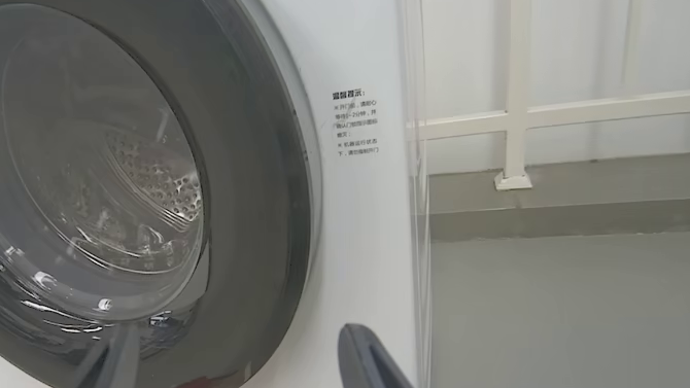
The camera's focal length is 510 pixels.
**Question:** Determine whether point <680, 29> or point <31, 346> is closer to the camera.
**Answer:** point <31, 346>

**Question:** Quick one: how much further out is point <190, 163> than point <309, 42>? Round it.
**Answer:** around 3 in

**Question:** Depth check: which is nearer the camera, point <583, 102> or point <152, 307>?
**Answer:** point <152, 307>

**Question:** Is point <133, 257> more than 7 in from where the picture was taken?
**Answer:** yes

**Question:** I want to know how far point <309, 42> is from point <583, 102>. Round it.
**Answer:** around 36 in

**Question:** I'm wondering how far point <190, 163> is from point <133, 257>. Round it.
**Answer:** around 5 in

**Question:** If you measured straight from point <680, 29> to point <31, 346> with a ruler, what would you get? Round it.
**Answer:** around 46 in

